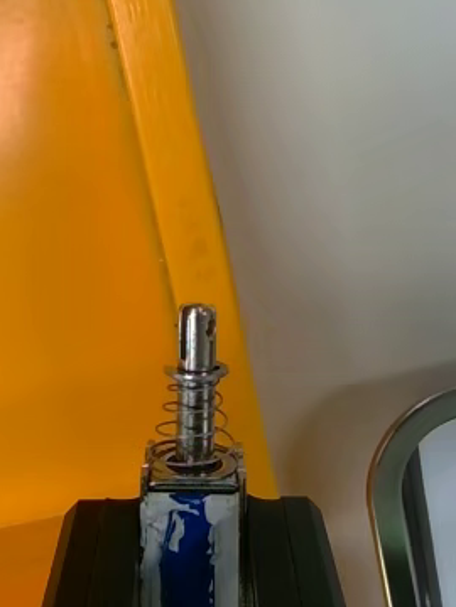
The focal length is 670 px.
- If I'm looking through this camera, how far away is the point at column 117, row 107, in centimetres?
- about 22.9 cm
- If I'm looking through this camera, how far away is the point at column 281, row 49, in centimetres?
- about 23.0 cm
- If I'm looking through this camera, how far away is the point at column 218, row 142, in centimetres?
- about 23.8 cm
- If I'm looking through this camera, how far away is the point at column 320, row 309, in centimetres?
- about 26.0 cm
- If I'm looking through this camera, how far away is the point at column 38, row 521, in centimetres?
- about 27.3 cm
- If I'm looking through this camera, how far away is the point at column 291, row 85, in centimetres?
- about 23.4 cm
